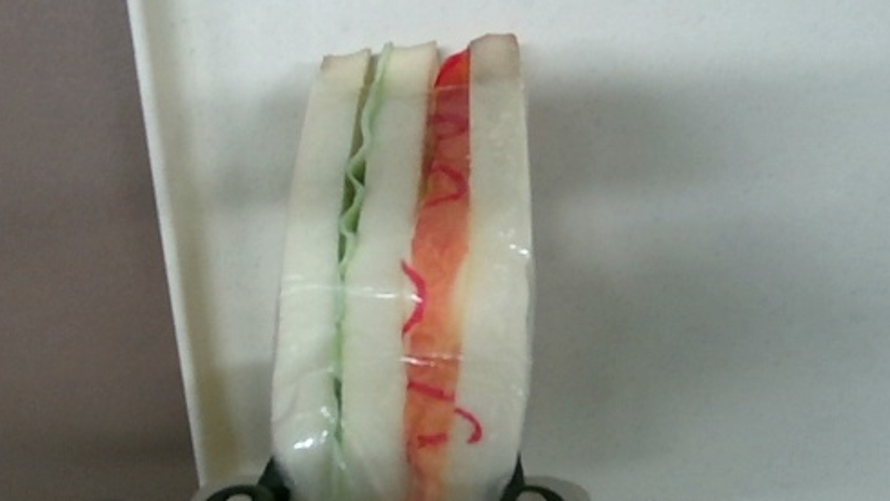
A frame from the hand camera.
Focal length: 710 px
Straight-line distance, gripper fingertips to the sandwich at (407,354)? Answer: Something like 4.9 cm.
